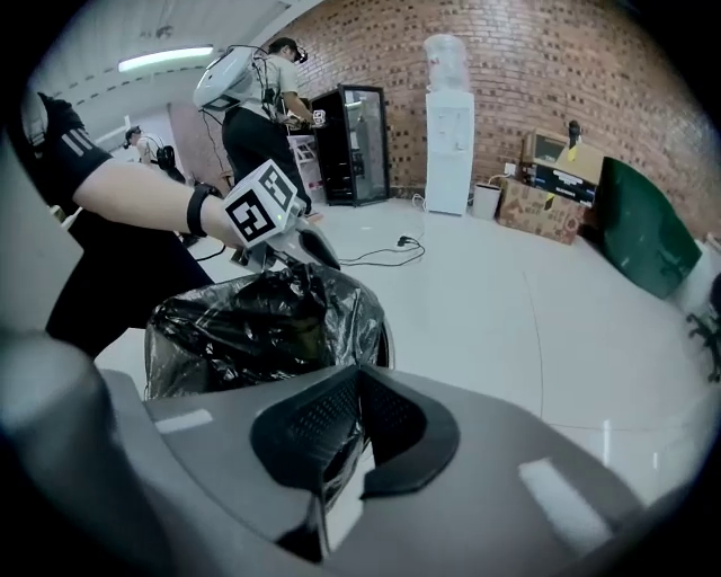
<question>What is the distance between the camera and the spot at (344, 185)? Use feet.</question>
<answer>5 ft.</answer>
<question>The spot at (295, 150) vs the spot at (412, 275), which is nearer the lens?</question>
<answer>The spot at (412, 275).</answer>
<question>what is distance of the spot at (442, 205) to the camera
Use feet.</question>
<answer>4 ft.</answer>
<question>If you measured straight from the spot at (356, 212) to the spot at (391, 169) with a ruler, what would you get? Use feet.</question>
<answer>2 ft.</answer>
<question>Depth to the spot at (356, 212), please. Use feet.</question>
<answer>5 ft.</answer>
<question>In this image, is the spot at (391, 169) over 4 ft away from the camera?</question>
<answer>Yes.</answer>
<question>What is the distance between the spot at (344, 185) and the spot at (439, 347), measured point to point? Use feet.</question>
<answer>5 ft.</answer>
